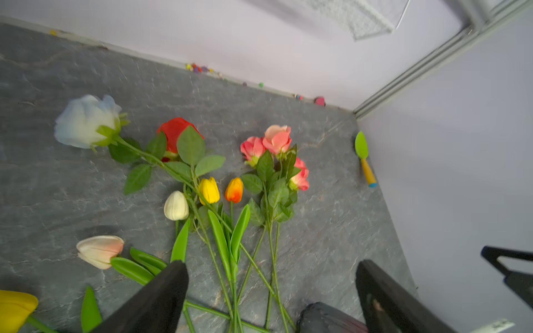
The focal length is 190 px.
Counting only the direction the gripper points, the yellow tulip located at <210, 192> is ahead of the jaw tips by 21 centimetres.
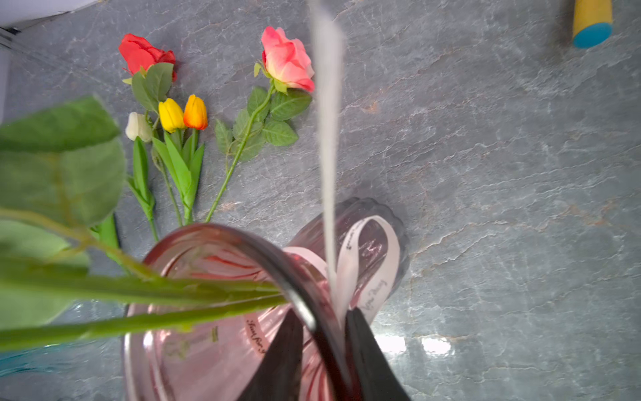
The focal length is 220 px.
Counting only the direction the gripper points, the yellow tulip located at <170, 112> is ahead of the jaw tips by 28 centimetres.
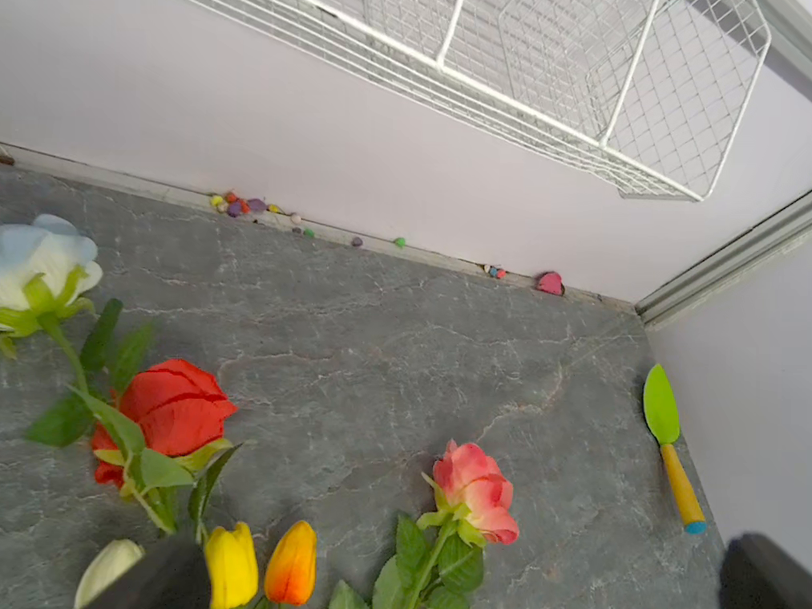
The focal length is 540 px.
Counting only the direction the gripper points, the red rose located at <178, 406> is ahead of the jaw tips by 20 centimetres.
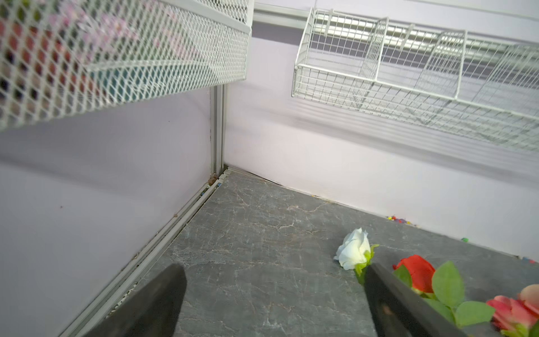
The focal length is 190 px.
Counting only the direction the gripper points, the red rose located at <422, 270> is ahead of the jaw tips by 16 centimetres.
